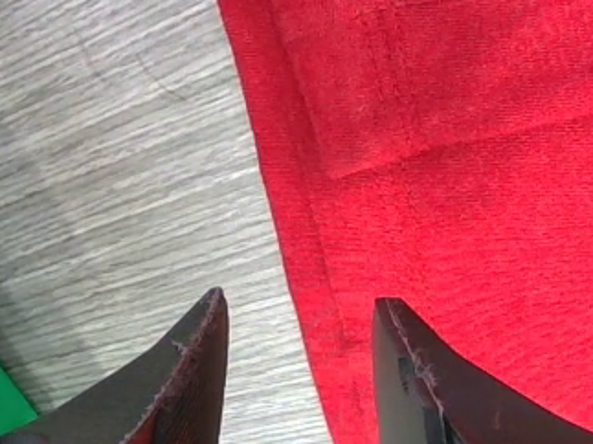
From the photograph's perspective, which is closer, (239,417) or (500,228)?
(500,228)

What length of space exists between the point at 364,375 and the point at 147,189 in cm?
7.8

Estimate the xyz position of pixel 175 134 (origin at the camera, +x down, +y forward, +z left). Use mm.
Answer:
(-22, 183, 30)

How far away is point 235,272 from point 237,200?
22 mm

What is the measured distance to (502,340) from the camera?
18.4 centimetres

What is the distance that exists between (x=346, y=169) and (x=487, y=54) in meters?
0.041

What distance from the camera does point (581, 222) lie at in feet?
0.541

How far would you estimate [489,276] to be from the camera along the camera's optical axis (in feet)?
0.582

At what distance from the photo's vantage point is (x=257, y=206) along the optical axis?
0.612 feet

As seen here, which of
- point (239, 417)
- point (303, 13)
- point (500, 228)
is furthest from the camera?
point (239, 417)

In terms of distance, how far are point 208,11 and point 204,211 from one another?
0.052 m

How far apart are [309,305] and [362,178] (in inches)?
1.59

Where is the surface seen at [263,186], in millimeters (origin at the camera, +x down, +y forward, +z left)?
(-9, 184, 8)

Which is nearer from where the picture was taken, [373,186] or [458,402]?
[458,402]

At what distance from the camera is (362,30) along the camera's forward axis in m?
0.156

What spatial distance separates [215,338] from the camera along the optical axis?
126 mm

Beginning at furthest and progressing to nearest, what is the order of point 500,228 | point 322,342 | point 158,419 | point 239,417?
point 239,417
point 322,342
point 500,228
point 158,419

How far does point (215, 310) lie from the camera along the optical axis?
13.4 cm

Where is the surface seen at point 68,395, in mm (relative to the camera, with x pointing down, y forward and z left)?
(57, 239, 75)

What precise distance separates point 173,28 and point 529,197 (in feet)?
0.302

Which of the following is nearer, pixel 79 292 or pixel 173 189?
pixel 173 189

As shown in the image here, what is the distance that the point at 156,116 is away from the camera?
0.596ft

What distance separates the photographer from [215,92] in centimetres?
17.4
